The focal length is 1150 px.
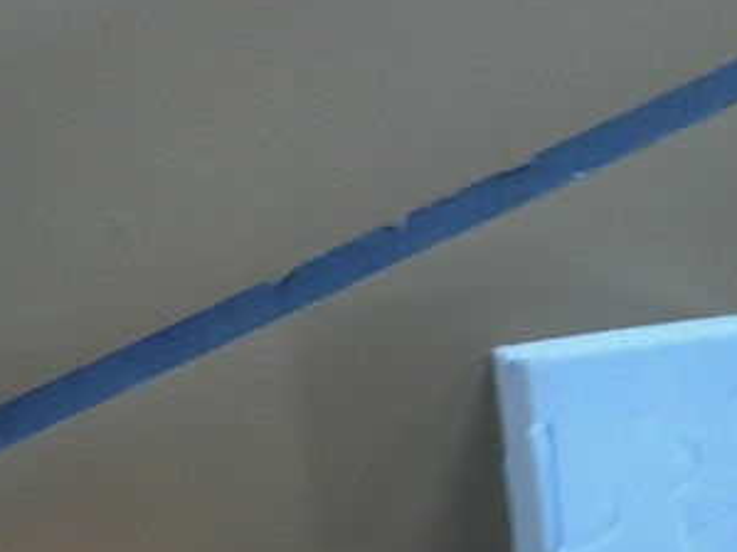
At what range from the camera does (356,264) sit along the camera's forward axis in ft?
0.91

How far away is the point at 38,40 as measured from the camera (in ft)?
0.91

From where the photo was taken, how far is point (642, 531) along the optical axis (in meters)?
0.21

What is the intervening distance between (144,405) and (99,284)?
0.03 meters

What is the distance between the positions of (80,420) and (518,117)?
12.7 cm

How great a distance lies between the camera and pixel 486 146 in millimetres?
276

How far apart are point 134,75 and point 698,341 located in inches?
5.76

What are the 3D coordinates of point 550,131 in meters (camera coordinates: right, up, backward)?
(0.044, 0.035, -0.276)

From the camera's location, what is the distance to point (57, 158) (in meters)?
0.28

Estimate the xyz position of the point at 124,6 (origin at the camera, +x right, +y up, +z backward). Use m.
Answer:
(-0.059, 0.065, -0.276)

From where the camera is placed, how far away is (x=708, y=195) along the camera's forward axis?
0.28 meters

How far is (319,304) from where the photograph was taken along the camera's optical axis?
0.28m

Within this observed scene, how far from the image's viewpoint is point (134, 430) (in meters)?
0.28

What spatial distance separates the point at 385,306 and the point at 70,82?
0.09 m

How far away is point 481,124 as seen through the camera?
0.28 meters

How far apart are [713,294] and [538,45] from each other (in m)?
0.07

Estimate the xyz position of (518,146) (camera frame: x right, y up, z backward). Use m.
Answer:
(0.037, 0.031, -0.276)
